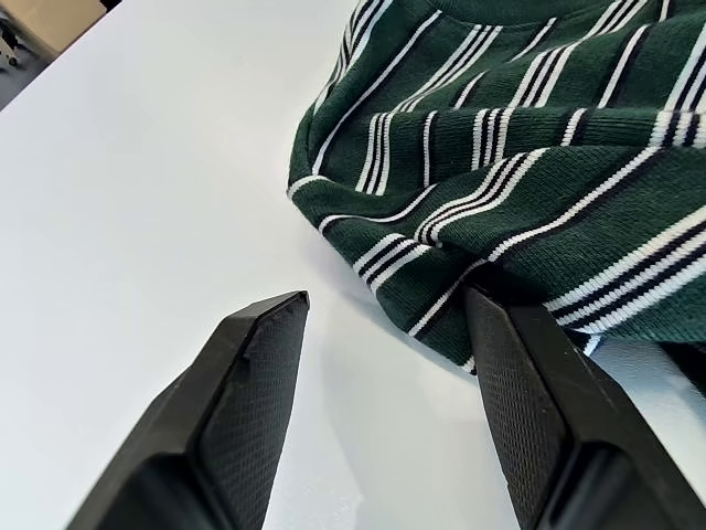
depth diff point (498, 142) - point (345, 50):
-61 millimeters
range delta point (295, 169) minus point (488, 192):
32 millimeters
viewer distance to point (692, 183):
69 millimeters
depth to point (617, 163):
77 millimeters
